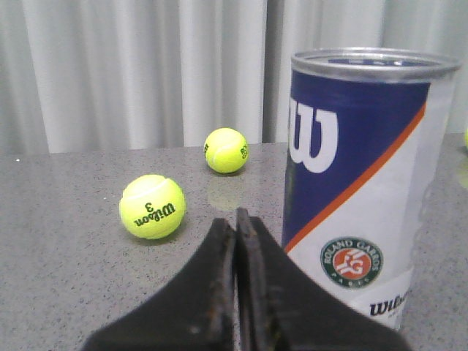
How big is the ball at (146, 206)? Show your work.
True size ≈ 6.6 cm
Opposite edges: (119, 206), (185, 206)
Apparent size = 185 - 119 = 66 px
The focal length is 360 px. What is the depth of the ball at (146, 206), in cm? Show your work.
Distance = focal length * true size / apparent size = 360 * 6.6 / 66 = 36.0 cm
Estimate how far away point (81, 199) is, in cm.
46.4
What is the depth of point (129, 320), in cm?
6.2
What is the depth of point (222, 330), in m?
0.063
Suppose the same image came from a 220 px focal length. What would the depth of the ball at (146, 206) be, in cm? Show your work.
Distance = focal length * true size / apparent size = 220 * 6.6 / 66 = 22.0 cm
